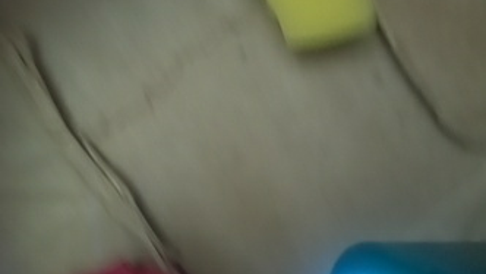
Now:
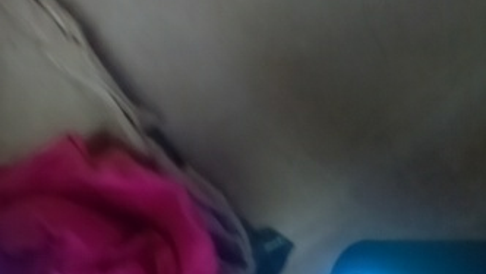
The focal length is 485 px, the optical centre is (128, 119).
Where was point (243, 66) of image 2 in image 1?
[239, 224]
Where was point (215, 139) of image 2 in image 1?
out of view
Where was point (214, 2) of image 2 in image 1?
[219, 181]
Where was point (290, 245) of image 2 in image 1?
out of view
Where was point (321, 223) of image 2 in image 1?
out of view
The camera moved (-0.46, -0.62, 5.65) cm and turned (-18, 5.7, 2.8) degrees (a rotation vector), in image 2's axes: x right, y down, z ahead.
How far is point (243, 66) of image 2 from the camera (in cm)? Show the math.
In image 1: (239, 224)
Lens distortion: small
Corrected for the turn = (239, 224) rotated by (18, -5.7, -2.8) degrees = (189, 65)
Shift in x = 189 - 243 = -54 px
Pixels from centre = 189 - 128 = 61 px
Depth = (focal length * move right - pixels from centre * move ahead) / shift = (485 * (-0.46) - 61 * 5.65) / (-54) = (-223.1 - 344.65) / (-54) = -567.75 / (-54) = 10.5 cm
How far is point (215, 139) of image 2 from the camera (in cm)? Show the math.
In image 1: out of view, so can't triangulate
Estimated depth ≈ 11.0 cm
